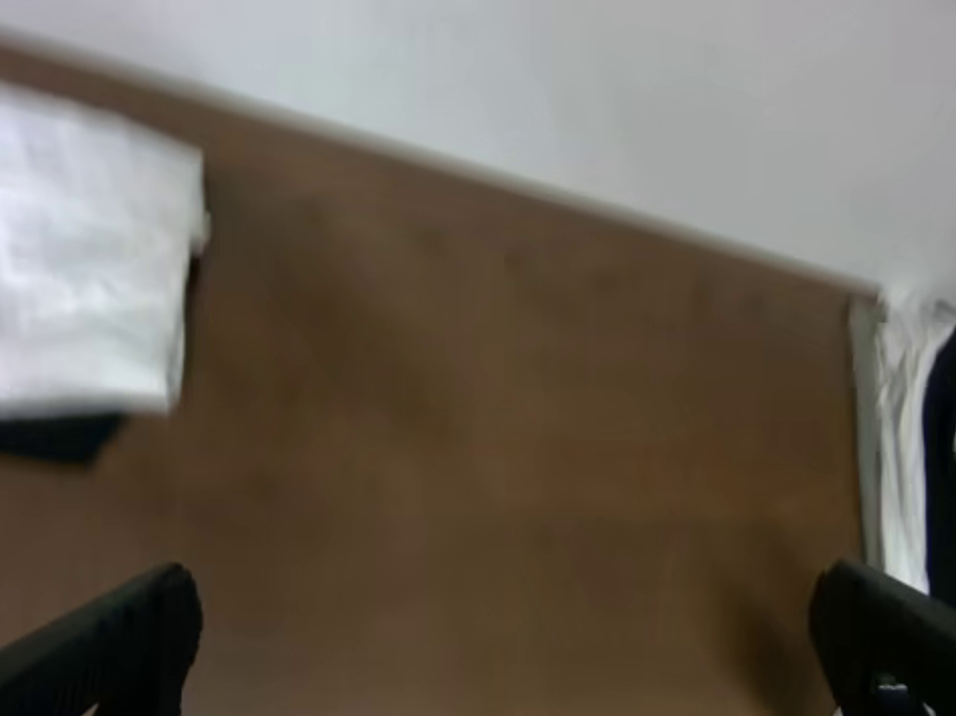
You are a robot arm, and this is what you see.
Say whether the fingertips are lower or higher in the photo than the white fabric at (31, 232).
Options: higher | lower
lower
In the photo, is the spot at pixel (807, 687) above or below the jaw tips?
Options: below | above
below
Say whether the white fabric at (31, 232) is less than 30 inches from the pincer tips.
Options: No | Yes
Yes
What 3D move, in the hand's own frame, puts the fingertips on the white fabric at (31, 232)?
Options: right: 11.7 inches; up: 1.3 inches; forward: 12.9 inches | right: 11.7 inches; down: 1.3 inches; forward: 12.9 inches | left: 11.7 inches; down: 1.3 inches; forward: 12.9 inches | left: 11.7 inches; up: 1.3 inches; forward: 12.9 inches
left: 11.7 inches; down: 1.3 inches; forward: 12.9 inches
